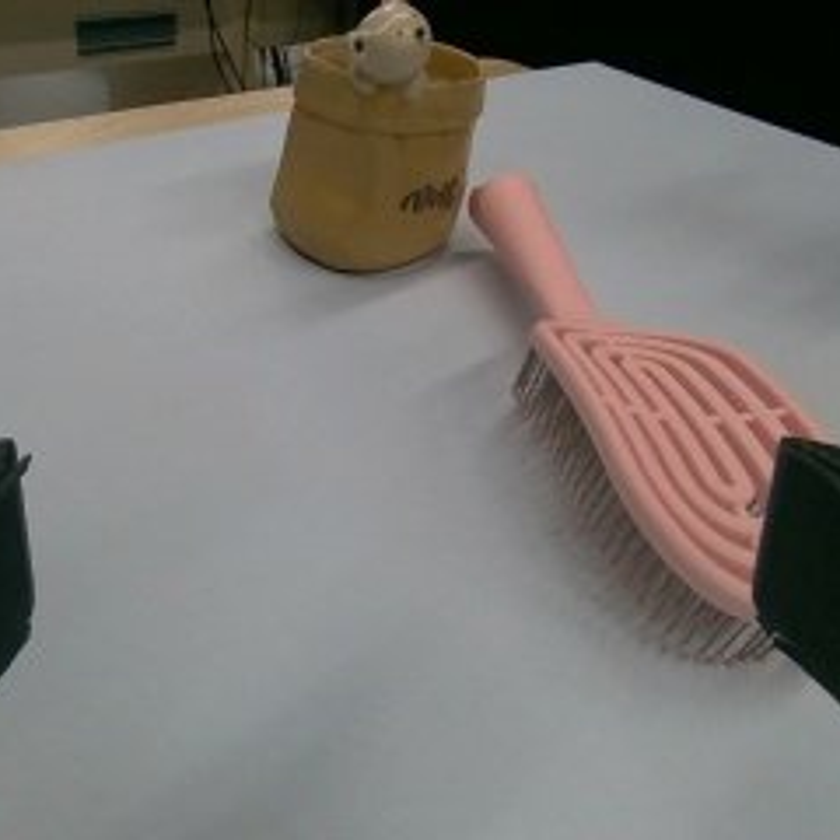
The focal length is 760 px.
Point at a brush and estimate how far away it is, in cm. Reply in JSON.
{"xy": [663, 418], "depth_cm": 20.9}
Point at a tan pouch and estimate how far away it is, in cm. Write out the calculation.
Location: (369, 180)
Edges: (287, 136), (462, 171)
Apparent span = sqrt((462 - 287)**2 + (171 - 136)**2) = 178 px
Physical span ~ 7.3 cm
Depth = focal length * physical span / apparent span = 760 * 7.3 / 178 = 31.2 cm
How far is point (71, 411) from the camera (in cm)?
23.6
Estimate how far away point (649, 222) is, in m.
0.40
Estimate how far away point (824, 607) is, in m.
0.08
